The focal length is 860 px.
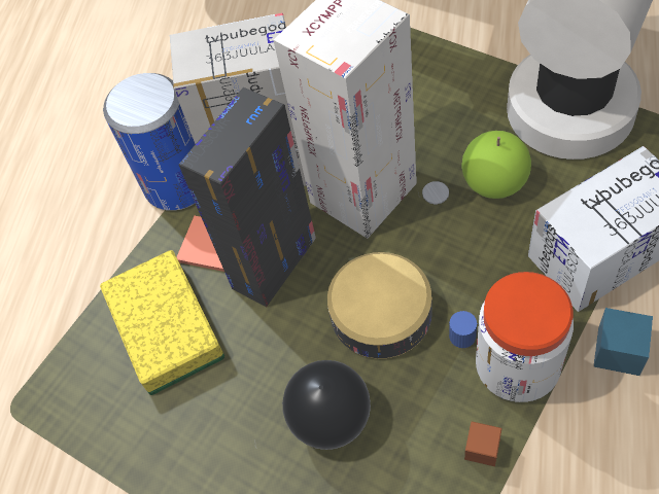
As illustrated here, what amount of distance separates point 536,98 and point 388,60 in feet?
0.706

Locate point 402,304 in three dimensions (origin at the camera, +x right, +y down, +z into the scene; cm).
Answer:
(5.8, 4.6, 68.9)

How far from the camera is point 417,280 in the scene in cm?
69.9

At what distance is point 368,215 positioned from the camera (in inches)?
29.15

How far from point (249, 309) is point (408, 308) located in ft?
0.468

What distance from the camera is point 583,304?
0.698 meters

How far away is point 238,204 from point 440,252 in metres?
0.211

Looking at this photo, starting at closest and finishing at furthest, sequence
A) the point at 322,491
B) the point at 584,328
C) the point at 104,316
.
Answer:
the point at 322,491, the point at 584,328, the point at 104,316

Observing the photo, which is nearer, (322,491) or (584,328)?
(322,491)

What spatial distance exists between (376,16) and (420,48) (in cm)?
27.1

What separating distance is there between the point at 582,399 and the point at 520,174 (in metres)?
0.196

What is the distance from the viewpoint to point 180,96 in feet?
2.228

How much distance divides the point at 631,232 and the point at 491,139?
14.7cm

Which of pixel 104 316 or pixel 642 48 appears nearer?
pixel 104 316

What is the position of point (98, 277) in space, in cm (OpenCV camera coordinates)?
(-20.8, 2.7, 77.7)

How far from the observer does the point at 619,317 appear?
66.3 centimetres

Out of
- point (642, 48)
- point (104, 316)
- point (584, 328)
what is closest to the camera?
point (584, 328)

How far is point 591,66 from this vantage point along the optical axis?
0.689 metres

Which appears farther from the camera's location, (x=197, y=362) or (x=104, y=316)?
(x=104, y=316)

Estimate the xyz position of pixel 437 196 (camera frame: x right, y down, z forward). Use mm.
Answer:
(97, -46, 780)

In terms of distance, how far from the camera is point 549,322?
0.597 meters

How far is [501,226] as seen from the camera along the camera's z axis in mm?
758

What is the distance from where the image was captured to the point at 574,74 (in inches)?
27.77
